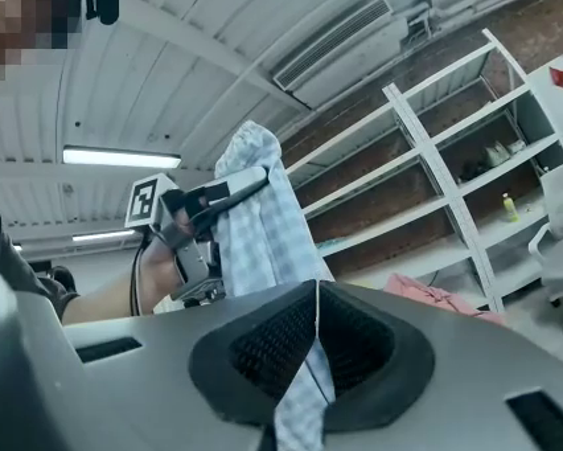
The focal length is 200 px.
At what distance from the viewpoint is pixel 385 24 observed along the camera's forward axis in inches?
42.54

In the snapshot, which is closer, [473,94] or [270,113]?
[473,94]

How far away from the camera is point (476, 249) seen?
3.306ft

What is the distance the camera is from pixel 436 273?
5.489 feet

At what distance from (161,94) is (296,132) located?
1.672m

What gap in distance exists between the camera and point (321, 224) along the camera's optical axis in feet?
8.137

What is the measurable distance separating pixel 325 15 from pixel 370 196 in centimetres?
191.1

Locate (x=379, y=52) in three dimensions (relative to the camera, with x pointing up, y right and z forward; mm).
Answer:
(1734, 938, 1377)

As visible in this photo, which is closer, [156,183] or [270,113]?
[156,183]

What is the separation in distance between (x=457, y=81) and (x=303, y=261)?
2.189m

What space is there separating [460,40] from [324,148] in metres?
2.083

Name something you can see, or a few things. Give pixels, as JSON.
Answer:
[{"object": "cloth", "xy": [304, 409]}]

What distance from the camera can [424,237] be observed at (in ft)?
5.723

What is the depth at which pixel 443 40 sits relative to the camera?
1144 millimetres

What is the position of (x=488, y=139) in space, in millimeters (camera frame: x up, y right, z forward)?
(750, 1959, 1162)

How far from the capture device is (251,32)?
4.053ft

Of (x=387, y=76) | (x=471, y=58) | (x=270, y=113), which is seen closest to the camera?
(x=471, y=58)

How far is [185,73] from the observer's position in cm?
145.3
